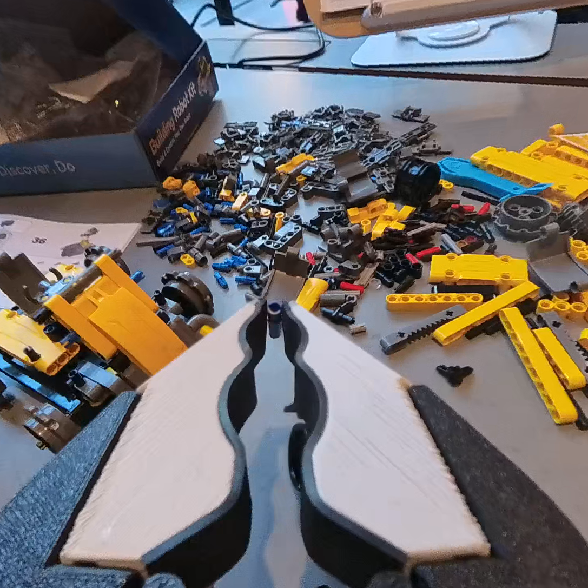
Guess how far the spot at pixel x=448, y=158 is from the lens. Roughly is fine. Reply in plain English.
From the lens, the spot at pixel x=448, y=158 is about 39 cm away.
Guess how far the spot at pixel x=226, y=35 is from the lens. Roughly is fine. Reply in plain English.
From the lens, the spot at pixel x=226, y=35 is about 81 cm away.
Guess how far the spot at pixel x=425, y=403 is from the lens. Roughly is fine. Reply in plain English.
From the lens, the spot at pixel x=425, y=403 is about 9 cm away.
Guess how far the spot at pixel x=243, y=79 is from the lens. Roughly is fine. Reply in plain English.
From the lens, the spot at pixel x=243, y=79 is about 64 cm away.
